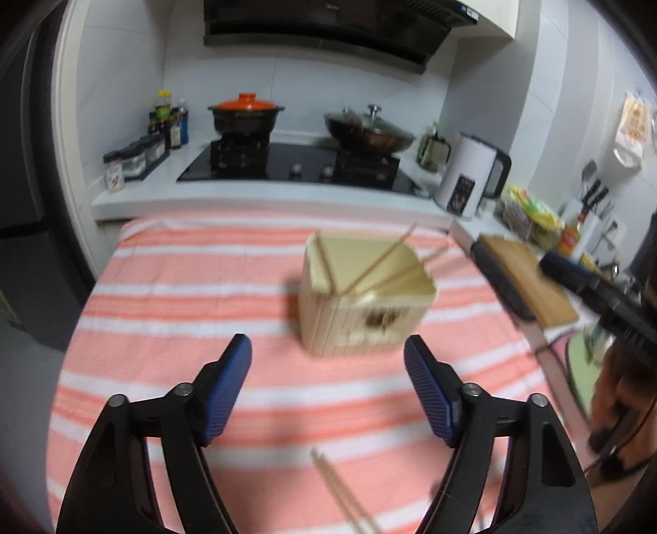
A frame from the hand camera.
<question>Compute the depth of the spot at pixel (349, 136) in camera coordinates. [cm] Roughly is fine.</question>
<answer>68cm</answer>
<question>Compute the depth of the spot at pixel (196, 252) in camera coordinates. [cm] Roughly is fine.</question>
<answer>45cm</answer>
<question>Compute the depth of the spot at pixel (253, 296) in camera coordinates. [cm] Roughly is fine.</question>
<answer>40cm</answer>
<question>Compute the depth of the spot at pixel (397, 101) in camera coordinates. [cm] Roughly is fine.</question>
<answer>92cm</answer>
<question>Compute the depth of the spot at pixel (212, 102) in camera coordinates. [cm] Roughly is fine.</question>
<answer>80cm</answer>
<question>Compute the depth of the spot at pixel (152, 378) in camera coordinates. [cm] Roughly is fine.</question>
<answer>26cm</answer>
